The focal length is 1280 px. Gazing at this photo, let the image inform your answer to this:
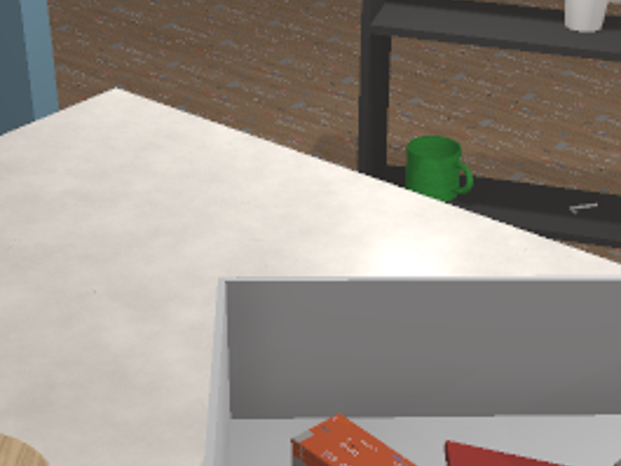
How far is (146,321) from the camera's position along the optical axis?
40.97 inches

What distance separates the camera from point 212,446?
709mm

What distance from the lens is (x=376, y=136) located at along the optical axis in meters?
2.049

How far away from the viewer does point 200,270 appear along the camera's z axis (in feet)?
3.652

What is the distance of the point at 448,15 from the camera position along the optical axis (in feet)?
6.339

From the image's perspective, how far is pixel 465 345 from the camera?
2.937 feet

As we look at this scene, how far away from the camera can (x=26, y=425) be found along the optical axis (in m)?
0.921

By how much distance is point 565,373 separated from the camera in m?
0.909
